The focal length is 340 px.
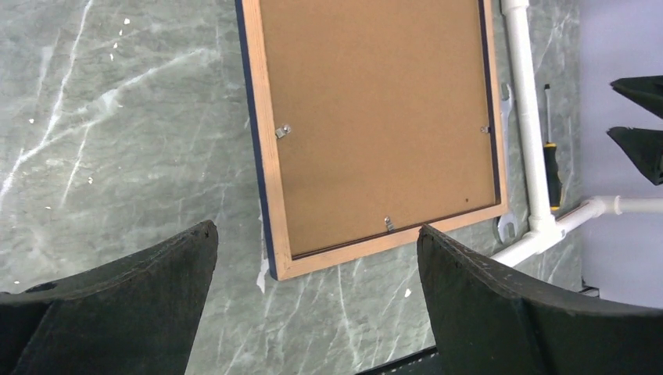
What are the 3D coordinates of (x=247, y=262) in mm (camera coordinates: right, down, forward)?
(-72, 63, 293)

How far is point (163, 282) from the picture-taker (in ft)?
0.329

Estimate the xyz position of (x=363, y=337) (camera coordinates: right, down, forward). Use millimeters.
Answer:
(35, 157, 357)

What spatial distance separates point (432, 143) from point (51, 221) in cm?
35.9

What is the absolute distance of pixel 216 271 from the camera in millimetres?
280

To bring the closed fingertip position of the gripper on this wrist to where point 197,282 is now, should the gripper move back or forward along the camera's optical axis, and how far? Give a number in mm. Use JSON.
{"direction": "back", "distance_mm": 24}

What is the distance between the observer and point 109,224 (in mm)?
242

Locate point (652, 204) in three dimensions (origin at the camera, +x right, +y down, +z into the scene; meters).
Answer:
(0.503, 0.023, 0.522)

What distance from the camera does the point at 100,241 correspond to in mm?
239

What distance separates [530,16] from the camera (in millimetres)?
520

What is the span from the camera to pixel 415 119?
0.380 metres

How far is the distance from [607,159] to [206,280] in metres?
0.721

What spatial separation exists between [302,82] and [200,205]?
0.465 feet

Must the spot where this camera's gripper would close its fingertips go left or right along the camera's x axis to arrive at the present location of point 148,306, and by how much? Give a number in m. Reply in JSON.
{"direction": "left", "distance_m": 0.044}

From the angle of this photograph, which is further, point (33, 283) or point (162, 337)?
point (33, 283)

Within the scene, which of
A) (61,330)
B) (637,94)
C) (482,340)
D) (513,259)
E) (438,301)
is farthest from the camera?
(513,259)

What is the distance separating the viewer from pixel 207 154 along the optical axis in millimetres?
276

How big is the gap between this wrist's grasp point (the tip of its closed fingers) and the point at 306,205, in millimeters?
163

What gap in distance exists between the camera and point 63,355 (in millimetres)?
64

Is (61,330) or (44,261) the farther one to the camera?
(44,261)

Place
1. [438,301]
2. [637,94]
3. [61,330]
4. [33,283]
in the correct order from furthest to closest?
[637,94] > [33,283] > [438,301] > [61,330]

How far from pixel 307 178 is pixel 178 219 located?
11.4cm

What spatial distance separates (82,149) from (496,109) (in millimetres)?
454

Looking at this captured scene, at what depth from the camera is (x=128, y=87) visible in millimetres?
247

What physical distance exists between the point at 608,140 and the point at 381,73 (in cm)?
50.1

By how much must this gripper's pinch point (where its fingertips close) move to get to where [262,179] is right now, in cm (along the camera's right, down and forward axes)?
(-5.2, -2.6, 13.7)
